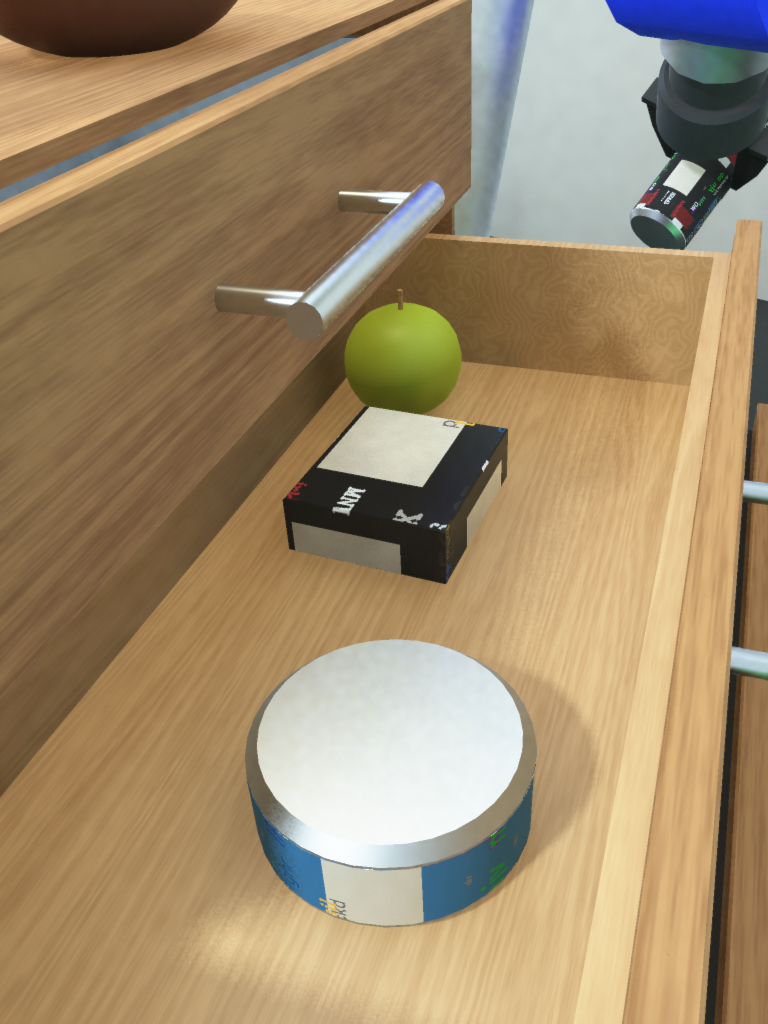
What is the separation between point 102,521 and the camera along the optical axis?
0.226 meters

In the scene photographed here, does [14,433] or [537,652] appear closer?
[14,433]

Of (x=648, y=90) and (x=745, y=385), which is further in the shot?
(x=648, y=90)

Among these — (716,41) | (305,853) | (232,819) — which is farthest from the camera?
(716,41)

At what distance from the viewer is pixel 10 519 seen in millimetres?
194

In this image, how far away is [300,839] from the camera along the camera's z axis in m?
0.244

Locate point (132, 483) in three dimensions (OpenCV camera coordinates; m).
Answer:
(-0.064, -0.007, 0.235)

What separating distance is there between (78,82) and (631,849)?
0.246 m

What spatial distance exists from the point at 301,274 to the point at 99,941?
21.2cm

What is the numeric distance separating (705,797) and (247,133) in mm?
209

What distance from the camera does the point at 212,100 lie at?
0.507 meters

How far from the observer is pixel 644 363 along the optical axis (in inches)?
19.97

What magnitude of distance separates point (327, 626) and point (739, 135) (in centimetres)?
50.8

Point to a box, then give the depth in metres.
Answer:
(398, 493), 0.385 metres

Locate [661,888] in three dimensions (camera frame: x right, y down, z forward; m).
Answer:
(0.050, 0.067, 0.166)

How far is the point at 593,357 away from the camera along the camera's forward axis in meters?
0.515

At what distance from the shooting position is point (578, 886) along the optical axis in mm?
264

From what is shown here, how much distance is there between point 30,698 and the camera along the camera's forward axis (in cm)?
30.7
